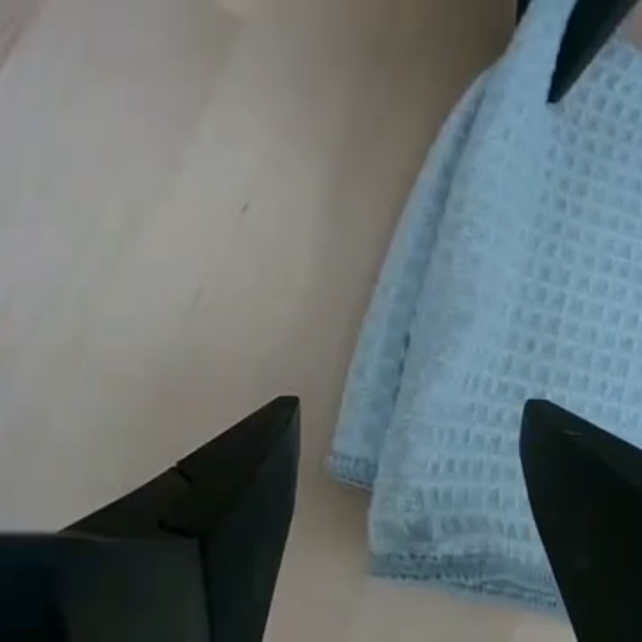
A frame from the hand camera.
**how much sideways and how much vertical for the gripper to target the towel at (625, 304)
Answer in centimeters. Roughly is fine.**
right: 7 cm, up: 0 cm

**Distance of the towel at (625, 304) from the lens? Answer in centimeters. Roughly is fine.**
18 cm

